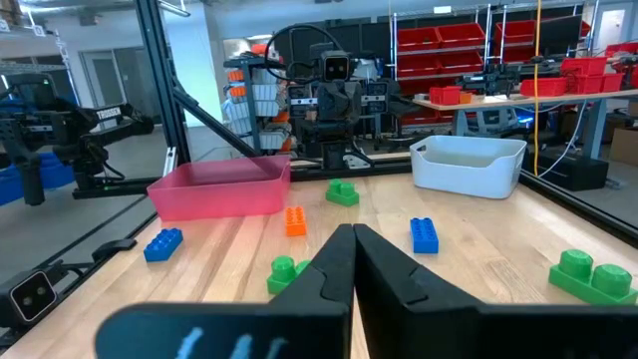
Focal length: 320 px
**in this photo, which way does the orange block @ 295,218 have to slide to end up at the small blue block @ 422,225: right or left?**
right

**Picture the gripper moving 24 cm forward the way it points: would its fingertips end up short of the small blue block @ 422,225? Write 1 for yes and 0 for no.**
1

